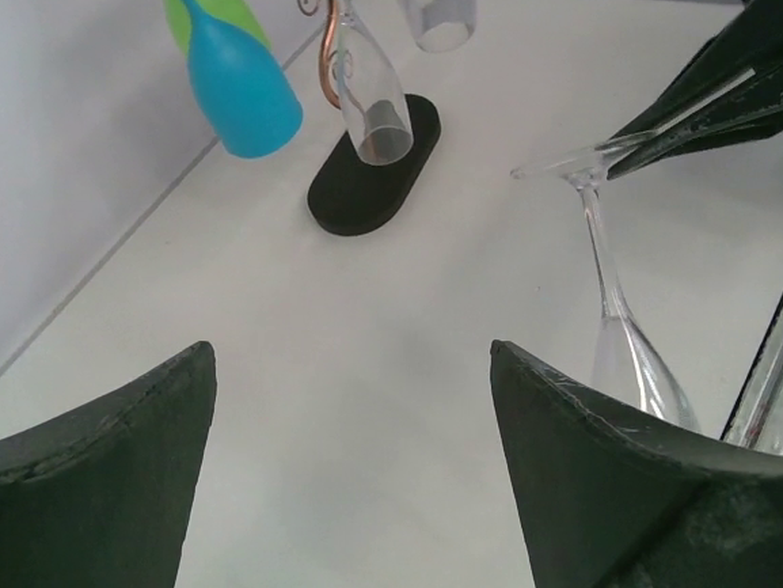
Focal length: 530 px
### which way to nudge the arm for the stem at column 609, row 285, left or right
right

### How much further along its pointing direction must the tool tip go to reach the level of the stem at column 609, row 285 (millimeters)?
95

